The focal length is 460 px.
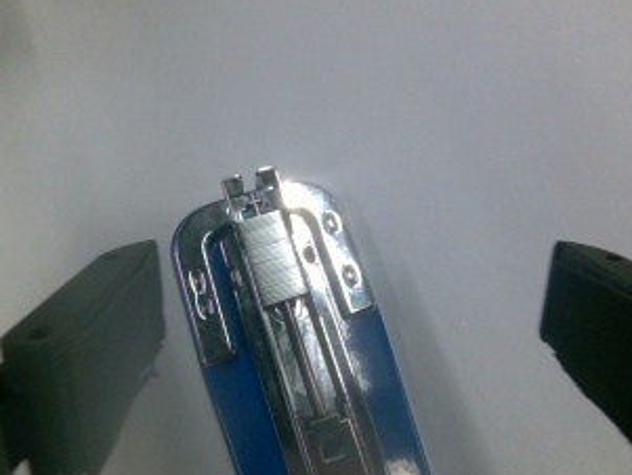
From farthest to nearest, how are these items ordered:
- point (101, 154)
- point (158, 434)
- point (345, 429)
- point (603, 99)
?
point (603, 99), point (101, 154), point (158, 434), point (345, 429)

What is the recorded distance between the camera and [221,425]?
13.2cm

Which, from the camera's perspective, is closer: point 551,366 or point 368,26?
point 551,366

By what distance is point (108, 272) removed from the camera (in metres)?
0.077

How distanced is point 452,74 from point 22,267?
17.2 cm

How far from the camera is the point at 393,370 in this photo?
0.137m

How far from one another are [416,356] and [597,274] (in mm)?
79

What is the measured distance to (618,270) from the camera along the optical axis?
0.079m

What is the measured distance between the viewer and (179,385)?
14.2 centimetres

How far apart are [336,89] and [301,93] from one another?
1.4cm

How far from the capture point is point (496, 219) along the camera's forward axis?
166 millimetres

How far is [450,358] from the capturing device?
151 mm

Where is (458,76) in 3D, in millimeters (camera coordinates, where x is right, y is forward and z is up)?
(57, 182, 64)

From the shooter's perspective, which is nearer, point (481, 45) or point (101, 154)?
point (101, 154)

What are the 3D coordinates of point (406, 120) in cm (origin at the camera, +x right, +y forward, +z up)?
(3.5, 17.5, 4.5)

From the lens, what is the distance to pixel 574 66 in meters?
0.188

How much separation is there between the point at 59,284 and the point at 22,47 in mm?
95

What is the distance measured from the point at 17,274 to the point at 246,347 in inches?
3.22

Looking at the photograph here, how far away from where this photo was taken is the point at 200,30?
179 millimetres

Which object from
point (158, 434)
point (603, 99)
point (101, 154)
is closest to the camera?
point (158, 434)

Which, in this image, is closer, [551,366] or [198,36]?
[551,366]

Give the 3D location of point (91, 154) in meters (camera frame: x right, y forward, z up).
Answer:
(-0.080, 0.161, 0.030)

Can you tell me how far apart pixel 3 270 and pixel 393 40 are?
16.6cm
